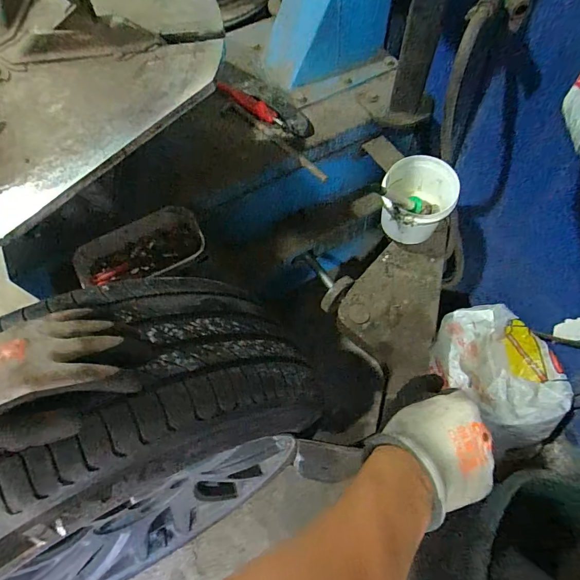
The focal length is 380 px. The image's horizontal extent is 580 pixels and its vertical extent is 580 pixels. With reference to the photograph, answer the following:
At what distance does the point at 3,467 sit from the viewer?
0.314 m

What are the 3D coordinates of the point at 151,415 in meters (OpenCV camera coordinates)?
(-0.131, 0.119, 0.359)

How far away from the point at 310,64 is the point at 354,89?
0.321ft

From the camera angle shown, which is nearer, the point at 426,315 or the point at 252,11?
the point at 426,315

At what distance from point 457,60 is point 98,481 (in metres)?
0.628

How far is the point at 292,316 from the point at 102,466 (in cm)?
74.9

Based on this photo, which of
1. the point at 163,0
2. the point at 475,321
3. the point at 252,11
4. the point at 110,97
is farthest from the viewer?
the point at 252,11

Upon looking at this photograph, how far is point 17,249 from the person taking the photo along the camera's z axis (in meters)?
0.565

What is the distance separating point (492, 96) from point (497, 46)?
89mm

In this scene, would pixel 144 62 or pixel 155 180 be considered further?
pixel 155 180

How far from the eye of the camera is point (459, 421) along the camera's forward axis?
0.325 meters

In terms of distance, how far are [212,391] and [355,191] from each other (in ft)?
1.773

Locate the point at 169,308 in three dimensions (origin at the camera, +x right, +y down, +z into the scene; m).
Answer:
(-0.144, 0.022, 0.451)

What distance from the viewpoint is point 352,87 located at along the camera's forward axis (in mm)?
712

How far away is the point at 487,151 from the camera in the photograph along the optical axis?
731 millimetres

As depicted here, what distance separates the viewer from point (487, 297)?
0.882 m

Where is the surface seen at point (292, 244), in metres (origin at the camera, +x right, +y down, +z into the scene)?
(0.005, -0.095, 0.791)

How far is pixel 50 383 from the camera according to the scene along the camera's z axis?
31.8 cm

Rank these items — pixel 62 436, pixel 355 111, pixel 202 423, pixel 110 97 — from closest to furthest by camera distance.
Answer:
pixel 62 436 < pixel 202 423 < pixel 110 97 < pixel 355 111

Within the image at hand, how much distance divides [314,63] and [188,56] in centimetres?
30.9

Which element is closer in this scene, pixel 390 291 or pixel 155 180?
pixel 155 180

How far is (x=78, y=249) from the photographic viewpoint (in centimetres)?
59.0

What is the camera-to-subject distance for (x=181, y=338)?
0.425 metres
